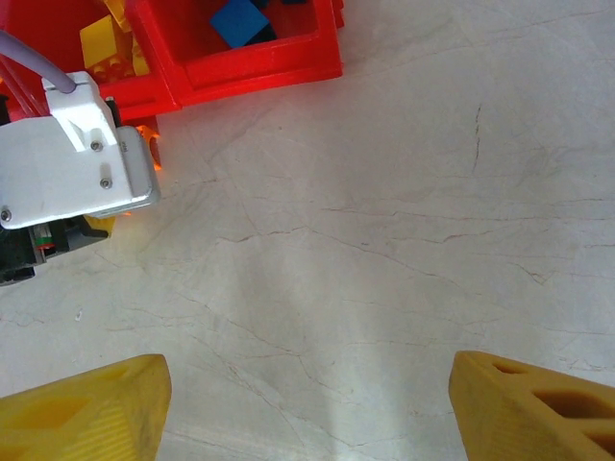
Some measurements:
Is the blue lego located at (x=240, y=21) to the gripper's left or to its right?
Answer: left
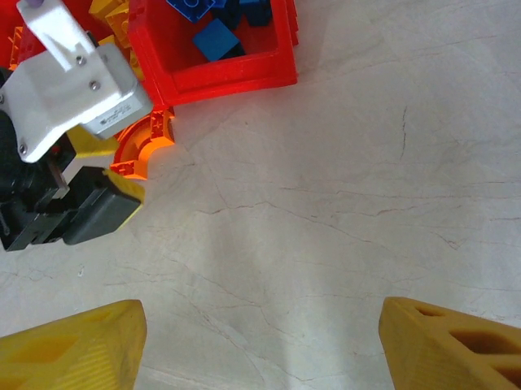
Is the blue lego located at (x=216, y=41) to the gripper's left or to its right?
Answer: left
